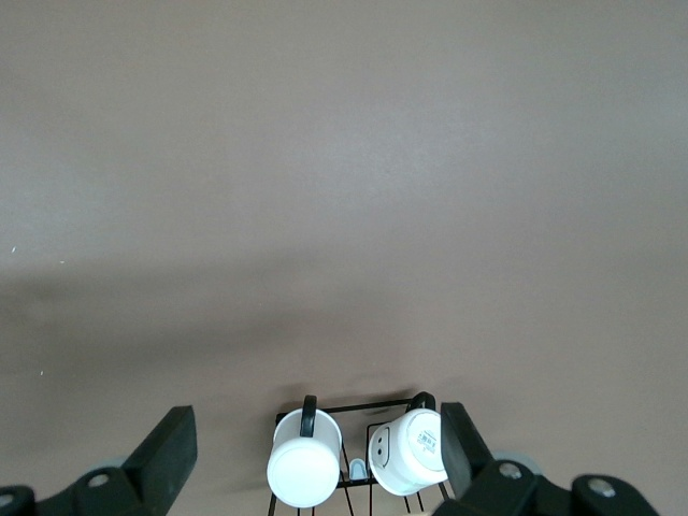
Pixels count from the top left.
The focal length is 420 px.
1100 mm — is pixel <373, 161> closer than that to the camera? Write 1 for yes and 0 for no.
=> 1
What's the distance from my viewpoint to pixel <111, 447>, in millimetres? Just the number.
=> 630
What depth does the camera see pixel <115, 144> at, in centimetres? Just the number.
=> 57.2
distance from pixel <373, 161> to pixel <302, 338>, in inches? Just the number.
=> 10.9
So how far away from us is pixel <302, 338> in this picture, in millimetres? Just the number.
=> 621
